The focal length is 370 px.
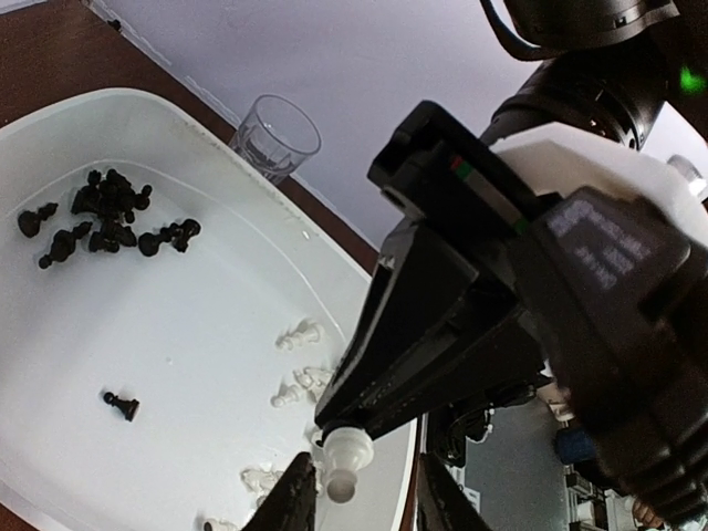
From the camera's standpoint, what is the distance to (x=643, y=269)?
0.030 meters

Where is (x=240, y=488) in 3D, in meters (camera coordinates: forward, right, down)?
(0.230, -0.089, 0.153)

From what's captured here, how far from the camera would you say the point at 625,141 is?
106 millimetres

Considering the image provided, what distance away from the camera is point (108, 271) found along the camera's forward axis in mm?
233

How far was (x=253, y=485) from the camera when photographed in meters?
0.234

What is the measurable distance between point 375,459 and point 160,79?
466 millimetres

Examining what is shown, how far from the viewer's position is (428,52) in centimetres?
39.1

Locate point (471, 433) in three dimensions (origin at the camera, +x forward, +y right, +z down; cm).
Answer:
(46.8, 14.8, 21.5)

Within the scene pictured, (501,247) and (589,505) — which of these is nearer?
(501,247)

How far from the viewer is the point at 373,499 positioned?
0.789 ft

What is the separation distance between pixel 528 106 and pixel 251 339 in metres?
0.270

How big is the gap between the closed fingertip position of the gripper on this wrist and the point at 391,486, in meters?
0.181

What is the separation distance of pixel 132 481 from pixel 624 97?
320 mm

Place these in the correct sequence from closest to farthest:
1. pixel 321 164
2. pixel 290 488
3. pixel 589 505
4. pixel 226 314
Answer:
pixel 290 488, pixel 226 314, pixel 321 164, pixel 589 505

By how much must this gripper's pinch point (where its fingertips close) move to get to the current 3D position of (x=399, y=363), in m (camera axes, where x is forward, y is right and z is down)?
(0.016, 0.010, -0.027)

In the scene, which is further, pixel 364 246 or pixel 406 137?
pixel 364 246

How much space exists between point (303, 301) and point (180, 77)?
0.366 m

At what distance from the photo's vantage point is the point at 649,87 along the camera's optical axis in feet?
0.348

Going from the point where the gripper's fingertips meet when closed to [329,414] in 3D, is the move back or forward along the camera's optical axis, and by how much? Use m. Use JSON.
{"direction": "forward", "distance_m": 0.027}

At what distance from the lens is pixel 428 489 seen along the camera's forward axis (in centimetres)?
7.8

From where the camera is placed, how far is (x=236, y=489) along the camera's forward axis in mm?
228

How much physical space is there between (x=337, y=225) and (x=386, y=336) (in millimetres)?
394

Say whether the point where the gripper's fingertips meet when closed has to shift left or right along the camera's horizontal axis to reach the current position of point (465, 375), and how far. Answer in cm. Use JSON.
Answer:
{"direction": "right", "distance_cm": 3.0}

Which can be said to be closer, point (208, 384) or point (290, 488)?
point (290, 488)

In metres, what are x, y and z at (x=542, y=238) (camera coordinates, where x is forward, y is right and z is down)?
(0.053, 0.028, -0.006)

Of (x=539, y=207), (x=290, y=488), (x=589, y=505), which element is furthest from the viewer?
(x=589, y=505)

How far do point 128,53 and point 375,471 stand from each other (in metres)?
0.522
